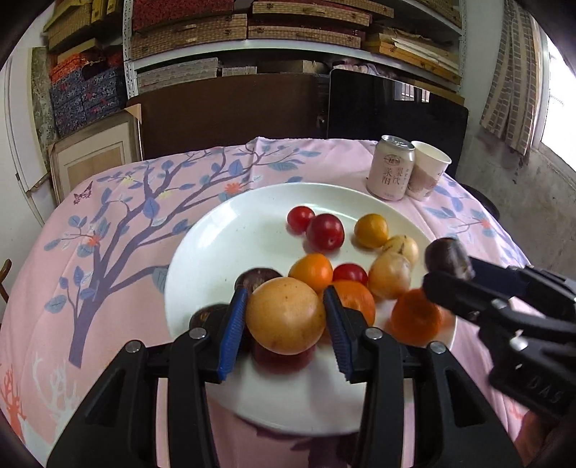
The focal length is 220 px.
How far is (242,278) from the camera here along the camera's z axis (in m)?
0.174

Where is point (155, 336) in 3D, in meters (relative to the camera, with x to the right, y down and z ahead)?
(-0.112, 0.086, 0.154)

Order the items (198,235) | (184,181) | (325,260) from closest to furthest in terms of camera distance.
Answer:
(325,260)
(198,235)
(184,181)

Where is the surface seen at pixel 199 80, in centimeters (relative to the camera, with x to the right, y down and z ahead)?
(-37.2, -68.9, 74.2)

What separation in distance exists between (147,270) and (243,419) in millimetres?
173

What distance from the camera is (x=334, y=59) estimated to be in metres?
0.846

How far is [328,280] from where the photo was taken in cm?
16.9

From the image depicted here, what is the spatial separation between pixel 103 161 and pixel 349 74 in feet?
3.950

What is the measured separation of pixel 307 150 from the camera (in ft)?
1.393

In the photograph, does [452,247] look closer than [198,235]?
Yes

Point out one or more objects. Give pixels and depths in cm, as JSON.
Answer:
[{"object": "large yellow-orange fruit", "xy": [286, 315], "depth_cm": 10.1}, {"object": "white plate", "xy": [223, 252], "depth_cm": 21.6}]

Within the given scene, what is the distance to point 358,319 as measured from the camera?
8.9 cm

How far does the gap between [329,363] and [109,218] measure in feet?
1.135

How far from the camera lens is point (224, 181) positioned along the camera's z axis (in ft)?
1.079

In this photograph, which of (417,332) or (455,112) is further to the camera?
(455,112)

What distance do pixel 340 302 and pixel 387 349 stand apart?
39 mm

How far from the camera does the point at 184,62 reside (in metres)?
0.695

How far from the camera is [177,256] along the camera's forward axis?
17.8 cm
